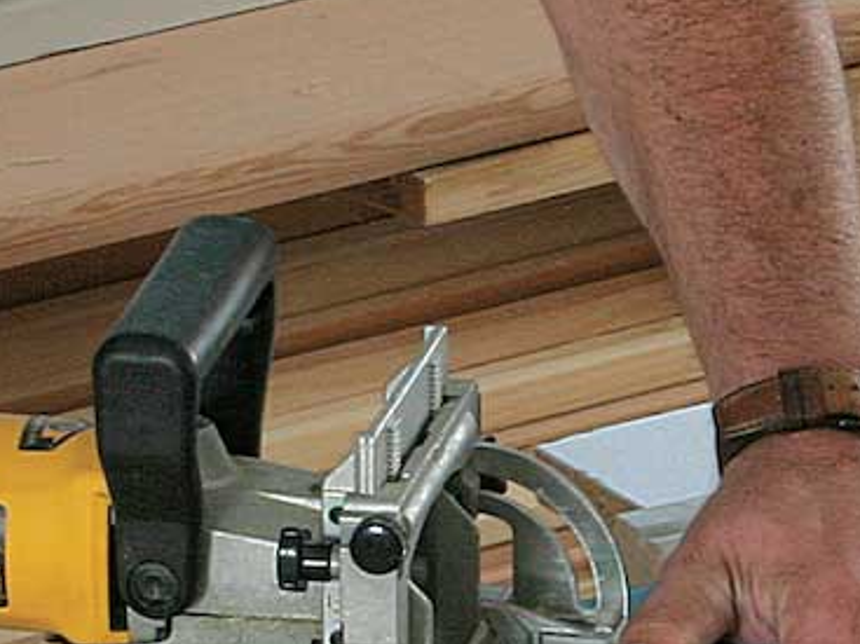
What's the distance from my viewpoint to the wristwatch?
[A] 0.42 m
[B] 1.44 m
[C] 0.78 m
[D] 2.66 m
B
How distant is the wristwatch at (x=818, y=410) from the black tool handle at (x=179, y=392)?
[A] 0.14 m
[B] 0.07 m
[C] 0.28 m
C
